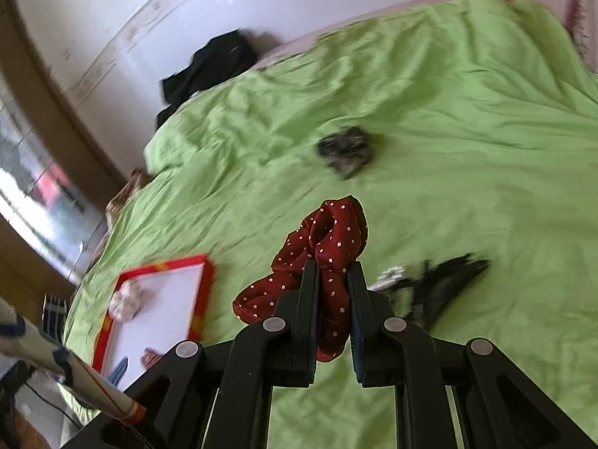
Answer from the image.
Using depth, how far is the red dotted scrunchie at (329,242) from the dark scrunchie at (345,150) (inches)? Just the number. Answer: 14.1
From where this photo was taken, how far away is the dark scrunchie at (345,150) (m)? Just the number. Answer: 0.465
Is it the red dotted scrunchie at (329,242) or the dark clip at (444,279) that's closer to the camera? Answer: red dotted scrunchie
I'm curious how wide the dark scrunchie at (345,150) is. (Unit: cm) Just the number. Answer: 8.5
